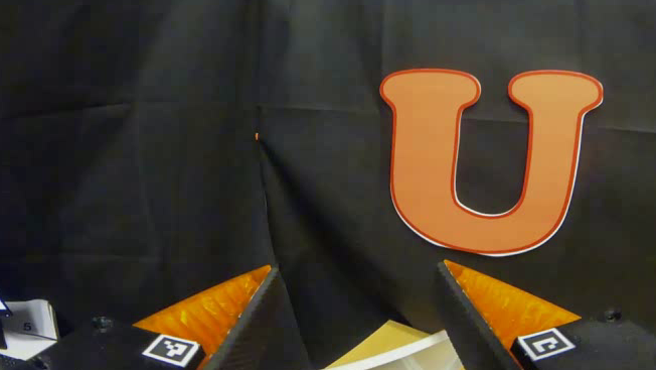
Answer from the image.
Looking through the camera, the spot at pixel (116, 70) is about 0.457 m away.
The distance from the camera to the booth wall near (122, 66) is 0.461 m.
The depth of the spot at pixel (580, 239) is 0.307 m.
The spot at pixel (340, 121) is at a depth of 0.510 m.
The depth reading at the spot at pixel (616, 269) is 0.275 m.
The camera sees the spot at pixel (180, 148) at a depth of 0.557 m.
